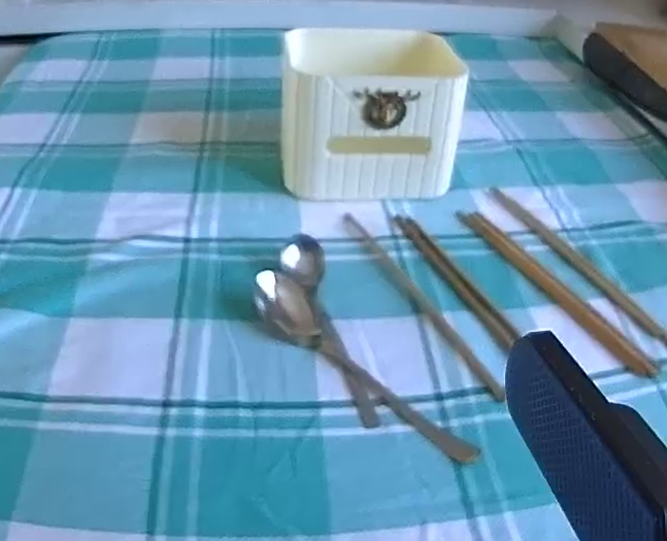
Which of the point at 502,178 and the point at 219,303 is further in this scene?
the point at 502,178

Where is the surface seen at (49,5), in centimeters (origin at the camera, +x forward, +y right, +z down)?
(88.5, -45.2, -41.9)

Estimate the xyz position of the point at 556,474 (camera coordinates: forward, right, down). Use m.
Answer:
(0.101, 0.039, 0.036)

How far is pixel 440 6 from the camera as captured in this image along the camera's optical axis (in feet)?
3.197

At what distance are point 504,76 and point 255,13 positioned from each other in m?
0.402

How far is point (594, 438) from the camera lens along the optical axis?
8.9cm

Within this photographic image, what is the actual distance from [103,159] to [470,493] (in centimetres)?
48.7

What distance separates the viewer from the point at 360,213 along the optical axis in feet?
1.951

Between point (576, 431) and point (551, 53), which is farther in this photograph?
point (551, 53)

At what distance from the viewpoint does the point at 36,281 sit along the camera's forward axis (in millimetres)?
478

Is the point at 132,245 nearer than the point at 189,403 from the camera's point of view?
No

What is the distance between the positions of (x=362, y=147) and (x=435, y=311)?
17.1cm

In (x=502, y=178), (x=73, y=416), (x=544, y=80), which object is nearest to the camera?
(x=73, y=416)

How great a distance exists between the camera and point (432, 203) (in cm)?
61.4

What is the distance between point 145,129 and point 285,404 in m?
0.409

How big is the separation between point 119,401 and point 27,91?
0.537 metres

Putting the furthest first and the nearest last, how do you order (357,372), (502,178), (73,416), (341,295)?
(502,178), (341,295), (357,372), (73,416)

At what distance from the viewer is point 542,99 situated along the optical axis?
2.715ft

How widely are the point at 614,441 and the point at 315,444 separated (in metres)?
0.323

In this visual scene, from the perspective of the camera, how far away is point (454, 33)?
100.3 centimetres

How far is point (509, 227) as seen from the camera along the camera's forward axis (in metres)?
0.591

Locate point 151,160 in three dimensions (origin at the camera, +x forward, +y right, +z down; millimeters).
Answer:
(639, -190, -113)

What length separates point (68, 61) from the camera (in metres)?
0.828
